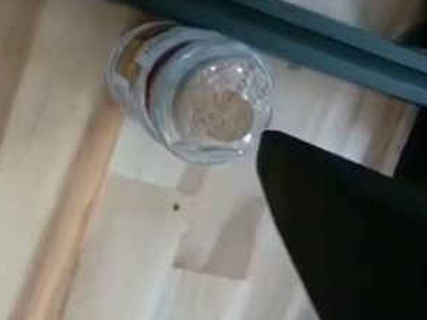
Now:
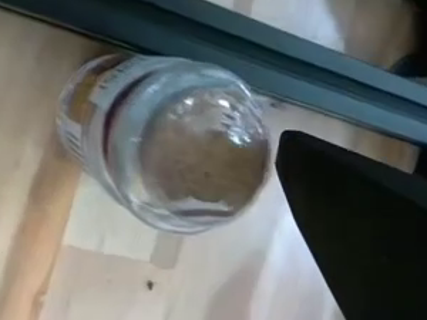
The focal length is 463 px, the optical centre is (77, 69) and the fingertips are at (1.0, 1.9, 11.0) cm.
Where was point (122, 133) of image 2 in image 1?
[160, 89]
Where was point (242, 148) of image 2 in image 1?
[251, 104]
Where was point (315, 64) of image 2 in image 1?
[326, 36]
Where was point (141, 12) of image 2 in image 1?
out of view
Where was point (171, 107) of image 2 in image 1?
[199, 71]
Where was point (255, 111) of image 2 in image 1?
[264, 77]
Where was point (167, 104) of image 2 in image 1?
[196, 69]
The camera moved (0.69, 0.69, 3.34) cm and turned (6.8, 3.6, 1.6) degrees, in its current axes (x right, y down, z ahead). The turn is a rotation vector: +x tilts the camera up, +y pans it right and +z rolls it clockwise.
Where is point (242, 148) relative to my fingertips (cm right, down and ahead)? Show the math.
In image 1: (251, 104)
Lens distortion: small
With the camera's turn undone = (251, 104) rotated by (-6.8, -3.6, -1.6) degrees = (223, 154)
Shift in x = 223 − 242 = -19 px
Pixels from centre = 223 − 77 = 146 px
Depth = (focal length × move right − pixels from centre × move ahead) / shift = (463 × 0.69 − 146 × 3.34) / (-19) = (319.47 − 487.64) / (-19) = -168.17 / (-19) = 8.9 cm
Right of the camera = (x − centre x) × depth / focal length = (242 − 77) × 8.9 / 463 = 3.2 cm
Down from the camera = (y − centre y) × depth / focal length = (148 − 69) × 8.9 / 463 = 1.5 cm
Offset = (right, down, depth) − fingertips = (3.2, 1.5, 8.9) − (1.0, 1.9, 11.0) = (2.2, -0.4, -2.1) cm
Between the fingers? maybe
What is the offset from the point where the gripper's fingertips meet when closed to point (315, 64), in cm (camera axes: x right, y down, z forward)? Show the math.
In image 1: (326, 36)
Lens distortion: small
With the camera's turn undone = (326, 36) rotated by (-6.8, -3.6, -1.6) degrees = (289, 85)
Shift in x = 289 − 315 = -26 px
Pixels from centre = 289 − 77 = 212 px
Depth = (focal length × move right − pixels from centre × move ahead) / shift = (463 × 0.69 − 212 × 3.34) / (-26) = (319.47 − 708.08) / (-26) = -388.61 / (-26) = 14.9 cm
Right of the camera = (x − centre x) × depth / focal length = (315 − 77) × 14.9 / 463 = 7.7 cm
Down from the camera = (y − centre y) × depth / focal length = (64 − 69) × 14.9 / 463 = -0.2 cm
Offset = (right, down, depth) − fingertips = (7.7, -0.2, 14.9) − (1.0, 1.9, 11.0) = (6.7, -2.1, 3.9) cm
Between the fingers? no
